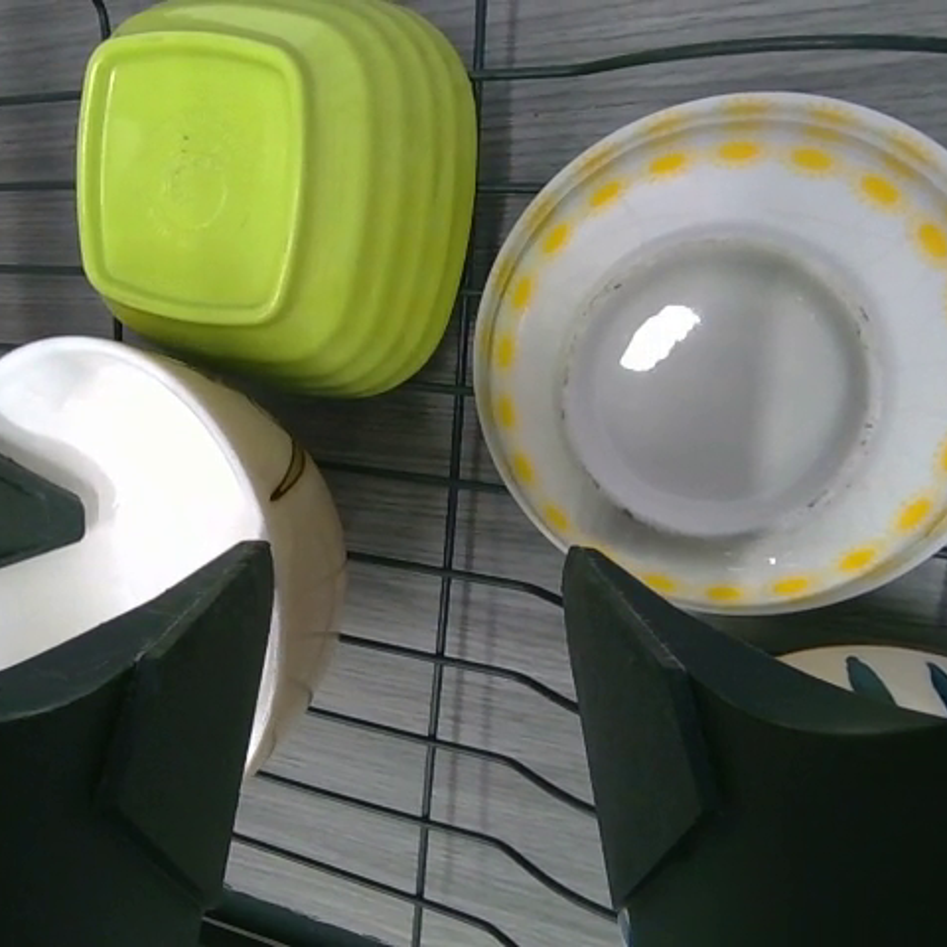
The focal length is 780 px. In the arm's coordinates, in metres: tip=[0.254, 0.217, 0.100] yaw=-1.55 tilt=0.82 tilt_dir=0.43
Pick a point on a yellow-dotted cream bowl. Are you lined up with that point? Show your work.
Yellow-dotted cream bowl: pixel (758, 326)
Spot straight below the gripper: (536, 496)
Gap right in the picture ≈ 0.059 m
Gap up in the picture ≈ 0.046 m
Picture right, in the arm's axes = (cos(yaw), sin(yaw)) = (cos(-1.55), sin(-1.55)) = (0.021, -1.000)
Picture up, in the arm's axes = (-sin(yaw), cos(yaw)) = (1.000, 0.021)
Move = gap right · picture right + gap up · picture up = 0.059 · (0.021, -1.000) + 0.046 · (1.000, 0.021) = (0.047, -0.058) m
New position = tip + move = (0.254, 0.217) + (0.047, -0.058) = (0.301, 0.159) m
Distance to move = √(0.047² + (-0.058)²) = 0.075 m
Lined up (within 0.02 m)? 0.075 ≥ 0.02, so no
